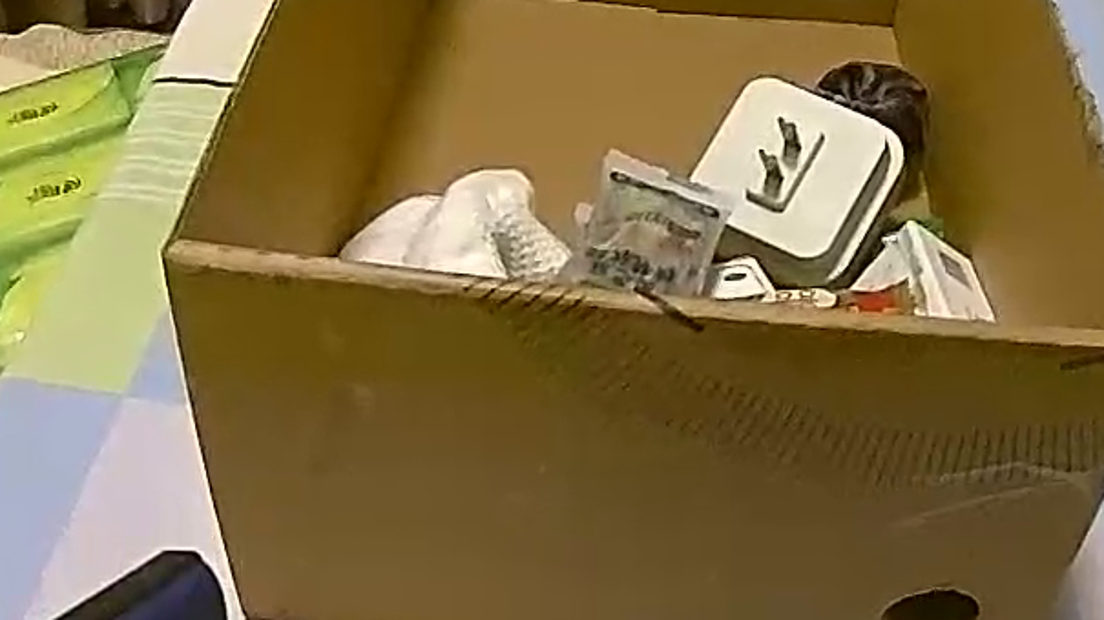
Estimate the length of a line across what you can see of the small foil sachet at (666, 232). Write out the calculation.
Physical size ≈ 4.1 cm
Edges: (582, 213), (715, 244)
Size in the image = √((715 - 582)² + (244 - 213)²) = 137 px
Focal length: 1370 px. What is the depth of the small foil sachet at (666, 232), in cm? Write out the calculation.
Distance = focal length · physical size / size in the image = 1370 · 4.1 / 137 = 41.0 cm
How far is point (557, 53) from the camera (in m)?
0.57
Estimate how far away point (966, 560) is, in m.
0.32
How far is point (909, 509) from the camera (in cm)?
30.5
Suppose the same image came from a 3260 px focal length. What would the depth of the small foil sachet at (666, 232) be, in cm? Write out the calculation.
Distance = focal length · physical size / size in the image = 3260 · 4.1 / 137 = 97.6 cm
